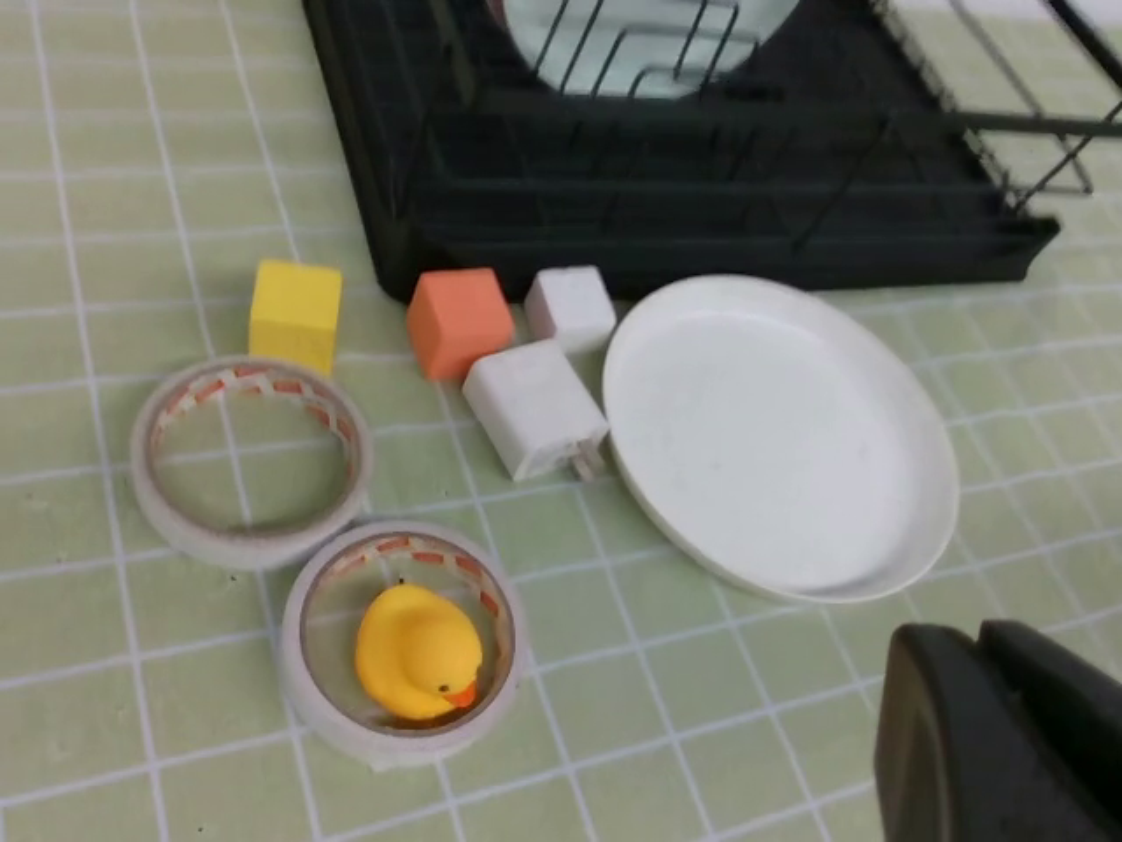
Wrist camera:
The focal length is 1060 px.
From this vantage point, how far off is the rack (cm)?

66.8 cm

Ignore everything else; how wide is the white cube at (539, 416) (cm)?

4.8 cm

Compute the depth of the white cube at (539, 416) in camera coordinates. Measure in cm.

45.9 cm

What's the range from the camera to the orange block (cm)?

46.6 cm

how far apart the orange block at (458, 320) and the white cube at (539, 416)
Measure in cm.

5.6 cm

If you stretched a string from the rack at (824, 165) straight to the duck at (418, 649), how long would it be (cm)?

43.9 cm

